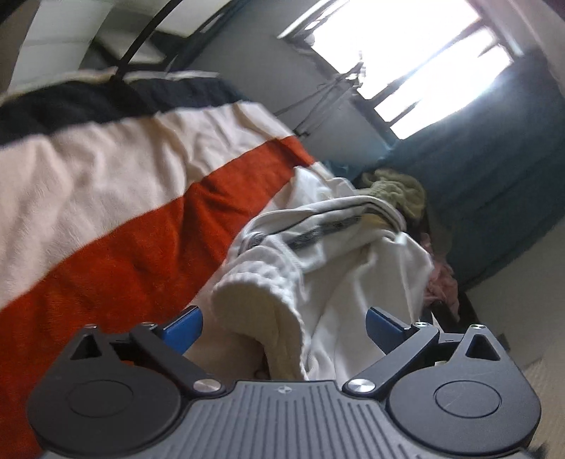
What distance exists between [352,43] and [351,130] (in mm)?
674

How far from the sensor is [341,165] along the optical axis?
146.7cm

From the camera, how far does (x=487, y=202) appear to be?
4.892ft

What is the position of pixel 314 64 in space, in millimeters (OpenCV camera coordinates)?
(153, -1163, 1392)

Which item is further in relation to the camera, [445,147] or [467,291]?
[467,291]

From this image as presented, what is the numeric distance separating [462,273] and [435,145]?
1.070 metres

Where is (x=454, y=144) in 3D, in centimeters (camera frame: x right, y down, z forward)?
(106.9, -65.2, 136.6)

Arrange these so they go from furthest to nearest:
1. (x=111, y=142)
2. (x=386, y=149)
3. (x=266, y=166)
(x=386, y=149), (x=266, y=166), (x=111, y=142)

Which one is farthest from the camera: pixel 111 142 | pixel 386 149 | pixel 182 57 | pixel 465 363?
pixel 386 149

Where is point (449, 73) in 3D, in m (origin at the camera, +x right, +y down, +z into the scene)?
(1.136, -1.228, 1.303)

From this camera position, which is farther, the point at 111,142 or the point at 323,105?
the point at 323,105

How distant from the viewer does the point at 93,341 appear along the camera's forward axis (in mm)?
72

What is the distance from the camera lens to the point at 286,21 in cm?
125.3

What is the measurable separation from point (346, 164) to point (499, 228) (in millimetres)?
1332

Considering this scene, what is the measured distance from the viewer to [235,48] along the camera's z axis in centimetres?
139.2

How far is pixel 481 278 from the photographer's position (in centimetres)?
176.0

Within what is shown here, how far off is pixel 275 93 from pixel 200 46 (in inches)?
24.63

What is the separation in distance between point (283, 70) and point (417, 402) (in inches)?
71.93

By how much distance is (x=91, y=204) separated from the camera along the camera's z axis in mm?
147

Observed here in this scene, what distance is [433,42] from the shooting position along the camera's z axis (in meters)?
1.219

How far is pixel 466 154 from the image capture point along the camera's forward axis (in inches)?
54.28

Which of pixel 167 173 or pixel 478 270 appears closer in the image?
pixel 167 173

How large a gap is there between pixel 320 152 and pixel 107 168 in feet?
5.322
